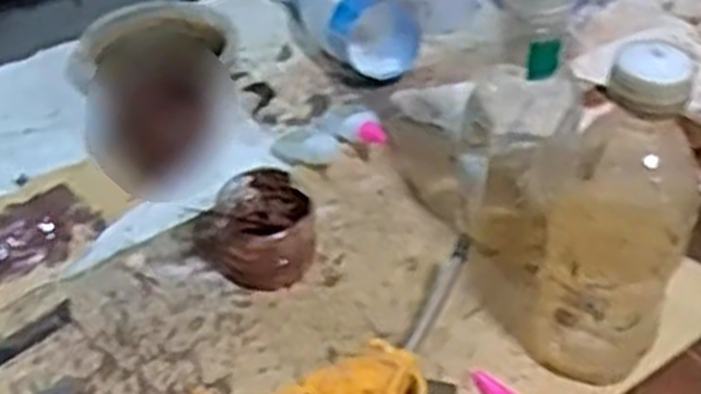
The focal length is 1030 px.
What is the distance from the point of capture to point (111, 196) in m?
0.760

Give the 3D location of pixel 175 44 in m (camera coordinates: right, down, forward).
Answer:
(-0.148, -0.129, 0.871)

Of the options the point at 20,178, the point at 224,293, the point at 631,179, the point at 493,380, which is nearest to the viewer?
the point at 631,179

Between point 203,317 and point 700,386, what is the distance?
34.0cm

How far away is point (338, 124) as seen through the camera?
2.628 ft

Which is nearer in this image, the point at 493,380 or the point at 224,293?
the point at 493,380

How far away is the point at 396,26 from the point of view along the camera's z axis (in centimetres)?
87.9

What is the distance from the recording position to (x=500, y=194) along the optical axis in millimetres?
694

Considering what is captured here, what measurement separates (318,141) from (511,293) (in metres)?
0.193

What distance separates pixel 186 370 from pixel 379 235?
16.9 centimetres

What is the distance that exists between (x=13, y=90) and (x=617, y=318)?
1.737ft

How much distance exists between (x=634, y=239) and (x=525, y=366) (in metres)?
0.127

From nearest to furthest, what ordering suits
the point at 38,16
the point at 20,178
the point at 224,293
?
the point at 224,293 < the point at 20,178 < the point at 38,16

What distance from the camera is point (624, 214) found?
0.541 m

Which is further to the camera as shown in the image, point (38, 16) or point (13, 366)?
point (38, 16)

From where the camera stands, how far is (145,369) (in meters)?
0.628

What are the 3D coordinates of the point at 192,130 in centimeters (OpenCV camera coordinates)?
(-12.9, -5.4, 83.9)

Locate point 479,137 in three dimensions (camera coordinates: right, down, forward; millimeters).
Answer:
(80, -37, 646)

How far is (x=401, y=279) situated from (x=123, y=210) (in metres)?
0.204

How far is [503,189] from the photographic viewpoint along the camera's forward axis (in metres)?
0.693

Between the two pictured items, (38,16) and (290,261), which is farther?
(38,16)

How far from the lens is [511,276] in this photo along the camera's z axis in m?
0.680

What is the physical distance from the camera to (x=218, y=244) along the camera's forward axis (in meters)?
0.699
